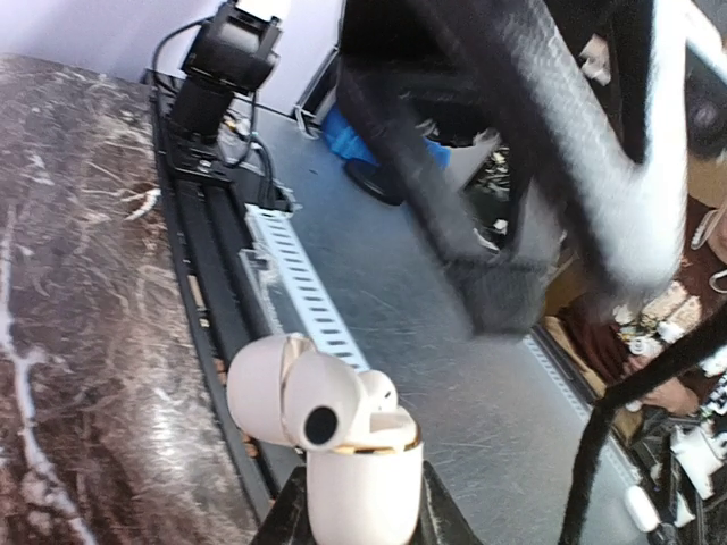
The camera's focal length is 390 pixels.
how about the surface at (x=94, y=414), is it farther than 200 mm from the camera nope
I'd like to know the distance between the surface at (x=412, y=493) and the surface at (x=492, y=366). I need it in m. approx 0.375 m
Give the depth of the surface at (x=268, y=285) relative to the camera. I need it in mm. 289 mm from the camera.
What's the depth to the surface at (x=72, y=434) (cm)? It's roughly 13.1 cm from the lens.
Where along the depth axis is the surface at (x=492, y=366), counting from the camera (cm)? 40.3 cm.
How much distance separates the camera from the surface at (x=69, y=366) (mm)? About 152 mm.
